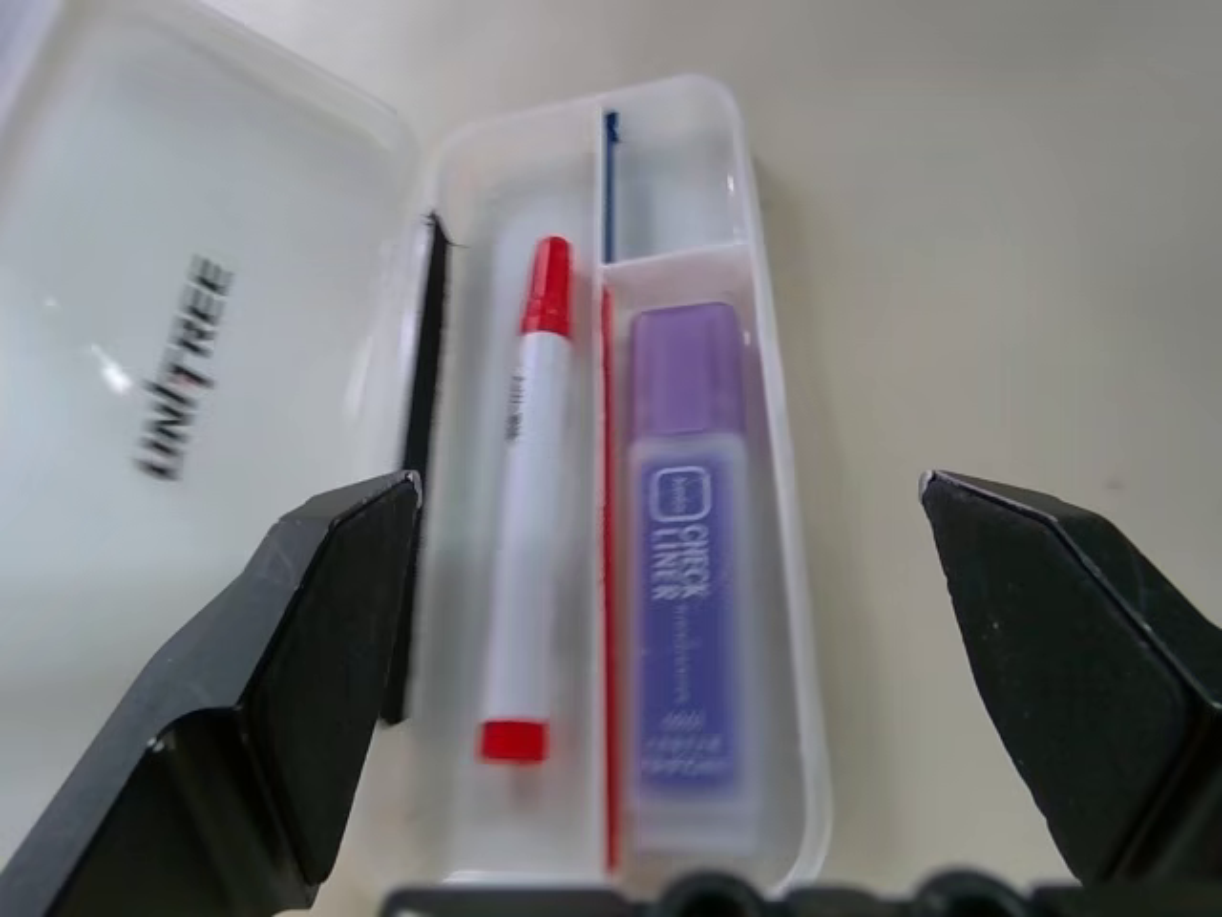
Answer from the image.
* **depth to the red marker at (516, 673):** 15.0 centimeters
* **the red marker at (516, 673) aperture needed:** 1.2 centimeters
